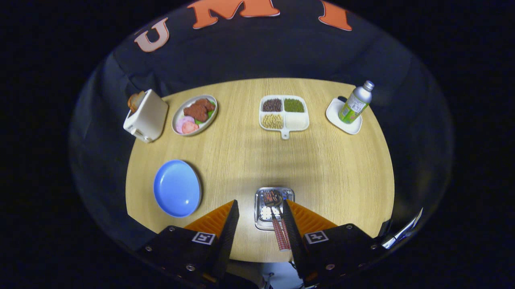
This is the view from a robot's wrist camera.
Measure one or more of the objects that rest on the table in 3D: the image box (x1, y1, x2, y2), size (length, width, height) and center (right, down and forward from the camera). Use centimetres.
blue plate: [154, 160, 202, 218]; [21.3, 19.7, 2.9]; [-26.6, 16.1, 33.8] cm

